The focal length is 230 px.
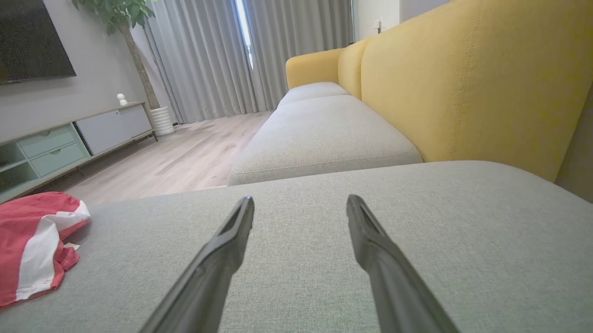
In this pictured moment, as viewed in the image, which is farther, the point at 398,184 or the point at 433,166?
the point at 433,166

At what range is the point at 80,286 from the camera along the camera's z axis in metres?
0.266

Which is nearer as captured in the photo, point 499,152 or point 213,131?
point 499,152

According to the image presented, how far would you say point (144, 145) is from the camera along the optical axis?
8.954ft

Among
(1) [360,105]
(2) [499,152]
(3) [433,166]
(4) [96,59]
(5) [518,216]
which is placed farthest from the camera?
(4) [96,59]

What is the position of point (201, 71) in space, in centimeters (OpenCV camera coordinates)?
(-145.7, -173.7, 346.3)

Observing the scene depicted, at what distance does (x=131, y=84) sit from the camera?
2919 mm

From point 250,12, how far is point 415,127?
3.402m

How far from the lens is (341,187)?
38.7 centimetres

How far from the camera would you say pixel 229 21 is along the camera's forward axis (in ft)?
10.285

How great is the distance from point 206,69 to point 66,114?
6.280 ft

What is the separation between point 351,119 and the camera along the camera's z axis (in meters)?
0.852

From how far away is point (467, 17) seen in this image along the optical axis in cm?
44.4

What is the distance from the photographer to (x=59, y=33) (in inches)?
80.93

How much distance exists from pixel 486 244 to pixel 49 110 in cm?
307.8

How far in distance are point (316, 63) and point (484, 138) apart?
2.383m

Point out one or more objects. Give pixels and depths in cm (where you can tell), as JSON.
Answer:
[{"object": "garment", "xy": [32, 241]}, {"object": "low cabinet", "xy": [69, 139], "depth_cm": 180.9}]

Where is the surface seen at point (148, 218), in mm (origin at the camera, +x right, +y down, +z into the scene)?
(-258, 58, 393)
